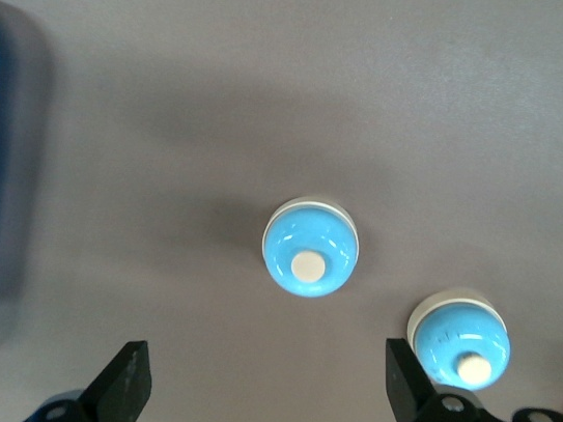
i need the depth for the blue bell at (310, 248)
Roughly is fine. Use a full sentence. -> The distance from the camera to the blue bell at (310, 248) is 24 centimeters.
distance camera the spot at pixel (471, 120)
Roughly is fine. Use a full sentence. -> In camera coordinates, the spot at pixel (471, 120) has a depth of 24 centimeters.
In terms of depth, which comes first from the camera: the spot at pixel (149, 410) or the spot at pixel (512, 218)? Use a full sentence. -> Between the spot at pixel (149, 410) and the spot at pixel (512, 218), the one that comes first in depth is the spot at pixel (512, 218).
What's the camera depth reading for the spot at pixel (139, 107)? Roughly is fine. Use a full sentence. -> The spot at pixel (139, 107) has a depth from the camera of 26 centimeters.
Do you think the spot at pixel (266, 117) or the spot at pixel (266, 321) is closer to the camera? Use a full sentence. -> Of the spot at pixel (266, 117) and the spot at pixel (266, 321), the camera is closer to the spot at pixel (266, 117).
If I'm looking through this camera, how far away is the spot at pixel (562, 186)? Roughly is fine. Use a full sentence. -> The camera depth at the spot at pixel (562, 186) is 24 centimeters.
